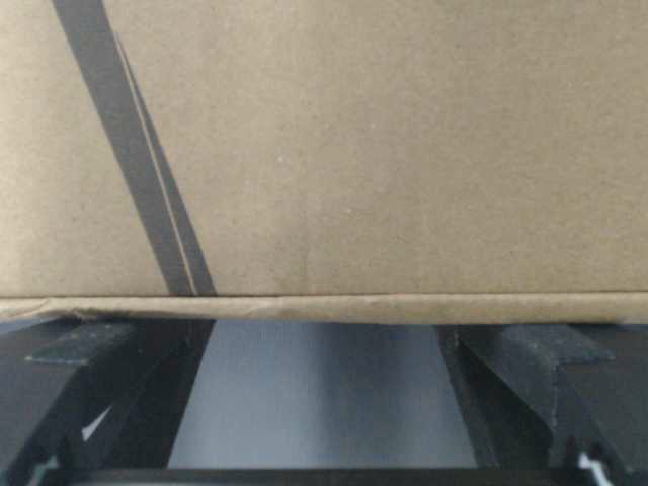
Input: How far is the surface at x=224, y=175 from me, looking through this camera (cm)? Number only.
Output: 9.6
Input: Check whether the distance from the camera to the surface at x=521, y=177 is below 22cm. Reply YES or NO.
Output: YES
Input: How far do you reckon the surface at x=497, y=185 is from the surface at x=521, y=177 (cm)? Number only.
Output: 0.4
